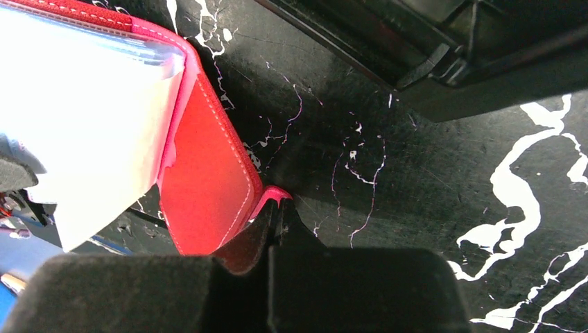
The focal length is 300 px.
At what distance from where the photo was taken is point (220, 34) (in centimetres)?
12.4

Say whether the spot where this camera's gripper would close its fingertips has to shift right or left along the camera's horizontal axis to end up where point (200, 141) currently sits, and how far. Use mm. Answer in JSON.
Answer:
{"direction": "left", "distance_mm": 37}

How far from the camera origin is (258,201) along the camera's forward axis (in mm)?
146

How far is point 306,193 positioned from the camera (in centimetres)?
15.9

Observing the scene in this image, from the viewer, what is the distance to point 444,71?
0.194ft

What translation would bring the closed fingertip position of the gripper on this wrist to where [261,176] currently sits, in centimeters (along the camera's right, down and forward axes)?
(-1.0, -1.4, 1.4)

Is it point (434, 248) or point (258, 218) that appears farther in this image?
point (434, 248)

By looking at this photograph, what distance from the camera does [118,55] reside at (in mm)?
113

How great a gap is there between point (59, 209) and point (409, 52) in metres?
0.169

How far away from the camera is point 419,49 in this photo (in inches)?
2.43

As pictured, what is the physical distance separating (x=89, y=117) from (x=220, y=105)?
2.11 inches

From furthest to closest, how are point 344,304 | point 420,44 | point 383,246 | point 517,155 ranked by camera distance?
point 383,246, point 517,155, point 420,44, point 344,304

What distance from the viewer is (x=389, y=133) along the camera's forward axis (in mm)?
122

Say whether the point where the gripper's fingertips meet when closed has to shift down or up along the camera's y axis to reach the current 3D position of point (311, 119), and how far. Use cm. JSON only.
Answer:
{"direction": "up", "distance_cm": 3.9}

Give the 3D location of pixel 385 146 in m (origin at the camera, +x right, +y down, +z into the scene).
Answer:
(0.038, -0.010, 0.126)

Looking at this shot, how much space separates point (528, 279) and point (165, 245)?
0.251m

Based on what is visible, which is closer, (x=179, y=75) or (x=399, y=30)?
(x=399, y=30)

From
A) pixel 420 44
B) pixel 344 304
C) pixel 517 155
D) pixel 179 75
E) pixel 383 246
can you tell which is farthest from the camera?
pixel 383 246

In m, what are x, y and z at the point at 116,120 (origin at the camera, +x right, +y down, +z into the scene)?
(-0.075, -0.021, 0.126)

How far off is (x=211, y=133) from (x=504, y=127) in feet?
0.384

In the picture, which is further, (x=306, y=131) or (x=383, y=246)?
(x=383, y=246)

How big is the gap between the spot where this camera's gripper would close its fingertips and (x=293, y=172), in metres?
0.018

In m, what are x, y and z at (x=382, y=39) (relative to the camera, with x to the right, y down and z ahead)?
(0.020, -0.029, 0.067)

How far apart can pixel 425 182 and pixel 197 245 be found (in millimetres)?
126

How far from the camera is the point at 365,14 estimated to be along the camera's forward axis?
0.209 ft

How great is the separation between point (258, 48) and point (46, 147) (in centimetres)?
10.1

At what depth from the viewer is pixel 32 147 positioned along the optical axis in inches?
5.08
